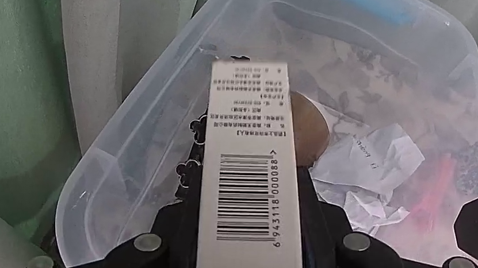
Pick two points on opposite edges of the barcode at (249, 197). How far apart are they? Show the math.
Actual size ≈ 1.3 cm
Edges: (218, 197), (270, 197)
Size in the image = 270 − 218 = 52 px
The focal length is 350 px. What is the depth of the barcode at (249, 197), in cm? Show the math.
Depth = focal length × actual size ÷ size in the image = 350 × 1.3 ÷ 52 = 8.8 cm
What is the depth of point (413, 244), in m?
0.303
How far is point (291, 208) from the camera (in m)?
0.082
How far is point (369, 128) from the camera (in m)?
0.386
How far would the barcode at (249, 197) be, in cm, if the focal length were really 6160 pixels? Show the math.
Depth = focal length × actual size ÷ size in the image = 6160 × 1.3 ÷ 52 = 154.0 cm
